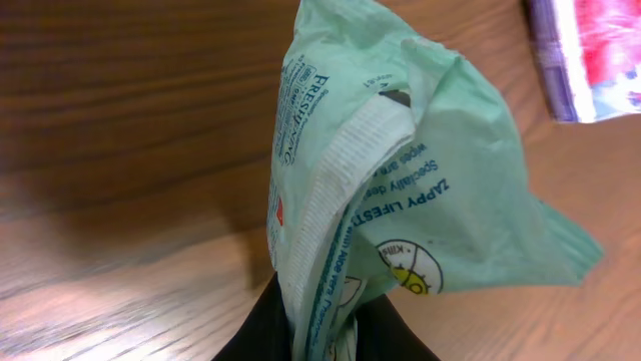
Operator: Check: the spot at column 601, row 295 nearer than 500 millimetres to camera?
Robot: Yes.
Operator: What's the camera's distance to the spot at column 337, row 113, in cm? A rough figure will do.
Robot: 7 centimetres.
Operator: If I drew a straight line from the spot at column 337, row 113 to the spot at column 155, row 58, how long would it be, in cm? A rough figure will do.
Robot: 10 centimetres.
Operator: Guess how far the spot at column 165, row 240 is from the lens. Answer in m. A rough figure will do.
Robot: 0.13 metres.
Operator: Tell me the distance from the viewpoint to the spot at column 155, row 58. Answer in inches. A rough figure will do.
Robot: 5 inches.
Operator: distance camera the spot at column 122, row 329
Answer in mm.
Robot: 123 millimetres.
